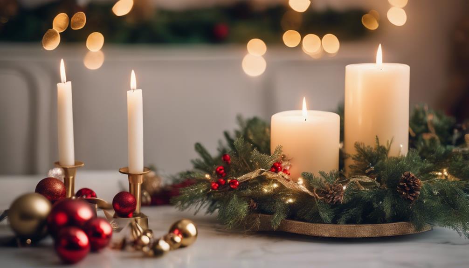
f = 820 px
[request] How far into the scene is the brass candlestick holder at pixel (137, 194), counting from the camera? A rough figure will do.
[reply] 98 centimetres.
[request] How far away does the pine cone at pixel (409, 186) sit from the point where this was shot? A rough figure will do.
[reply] 95 centimetres.
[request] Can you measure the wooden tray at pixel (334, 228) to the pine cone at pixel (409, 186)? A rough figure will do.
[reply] 10 centimetres.
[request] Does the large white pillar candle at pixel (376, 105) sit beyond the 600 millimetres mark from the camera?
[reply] Yes.
